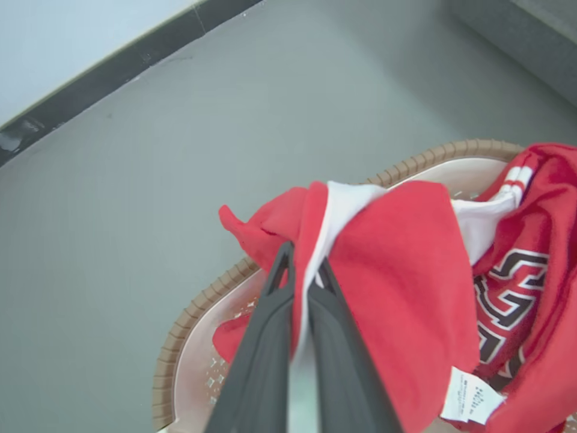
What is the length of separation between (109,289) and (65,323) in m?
0.073

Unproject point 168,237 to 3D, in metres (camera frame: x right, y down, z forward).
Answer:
(-0.162, 0.029, 0.404)

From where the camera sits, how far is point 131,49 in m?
0.494

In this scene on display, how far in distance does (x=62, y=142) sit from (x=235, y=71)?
1.024 ft

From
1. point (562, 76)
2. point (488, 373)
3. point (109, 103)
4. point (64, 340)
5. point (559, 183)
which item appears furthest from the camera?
point (109, 103)

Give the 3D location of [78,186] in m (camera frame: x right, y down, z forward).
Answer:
(-0.324, -0.046, 0.464)

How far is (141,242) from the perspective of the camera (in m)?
0.409

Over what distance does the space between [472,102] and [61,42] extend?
0.598 meters

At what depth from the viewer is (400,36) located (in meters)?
0.455

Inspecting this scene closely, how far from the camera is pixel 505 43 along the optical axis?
33.7 cm

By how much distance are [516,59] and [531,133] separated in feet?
0.309

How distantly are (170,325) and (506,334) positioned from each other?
346 millimetres

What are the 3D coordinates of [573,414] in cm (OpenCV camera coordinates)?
(21.9, 15.2, 19.2)

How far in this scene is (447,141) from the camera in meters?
0.378

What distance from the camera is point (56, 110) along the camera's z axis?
1.642ft

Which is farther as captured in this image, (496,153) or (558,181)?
(496,153)

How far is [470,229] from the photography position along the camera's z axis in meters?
0.184

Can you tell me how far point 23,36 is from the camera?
411 mm

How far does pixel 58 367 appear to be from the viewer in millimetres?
366

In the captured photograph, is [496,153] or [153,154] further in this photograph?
[153,154]

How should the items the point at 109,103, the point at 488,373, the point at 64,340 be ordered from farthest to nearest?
the point at 109,103 → the point at 64,340 → the point at 488,373

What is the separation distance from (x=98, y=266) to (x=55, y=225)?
0.360 feet
